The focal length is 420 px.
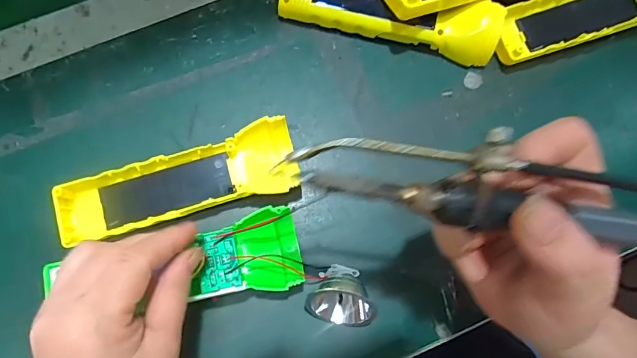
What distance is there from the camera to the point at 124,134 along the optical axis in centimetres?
30.4

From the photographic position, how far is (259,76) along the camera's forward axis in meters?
0.322

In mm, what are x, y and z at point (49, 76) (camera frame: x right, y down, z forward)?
(-206, -78, 311)

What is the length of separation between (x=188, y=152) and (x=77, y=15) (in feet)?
0.513

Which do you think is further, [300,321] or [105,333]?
[300,321]

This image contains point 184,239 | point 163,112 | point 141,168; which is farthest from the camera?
point 163,112

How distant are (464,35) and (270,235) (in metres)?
0.205

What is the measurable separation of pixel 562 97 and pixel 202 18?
28.6 centimetres

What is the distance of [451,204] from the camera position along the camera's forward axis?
170 millimetres

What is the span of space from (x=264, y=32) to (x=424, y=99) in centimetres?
13.4

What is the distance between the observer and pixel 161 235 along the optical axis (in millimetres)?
218

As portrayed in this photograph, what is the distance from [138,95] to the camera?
311mm

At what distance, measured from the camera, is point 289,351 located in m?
0.274

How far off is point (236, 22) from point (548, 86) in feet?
0.816

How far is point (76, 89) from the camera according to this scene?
1.019ft

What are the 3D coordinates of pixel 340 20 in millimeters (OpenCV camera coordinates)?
(16, -120, 324)

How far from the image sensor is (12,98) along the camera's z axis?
1.000 ft

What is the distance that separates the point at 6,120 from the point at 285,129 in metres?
0.210

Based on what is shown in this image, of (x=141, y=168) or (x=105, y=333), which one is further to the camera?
(x=141, y=168)

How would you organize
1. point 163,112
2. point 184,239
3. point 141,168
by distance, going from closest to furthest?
point 184,239 → point 141,168 → point 163,112

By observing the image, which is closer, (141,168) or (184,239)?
(184,239)

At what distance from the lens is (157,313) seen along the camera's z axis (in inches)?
8.25

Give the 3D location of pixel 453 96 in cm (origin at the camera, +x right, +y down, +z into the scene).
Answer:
(10.2, -6.3, 33.2)
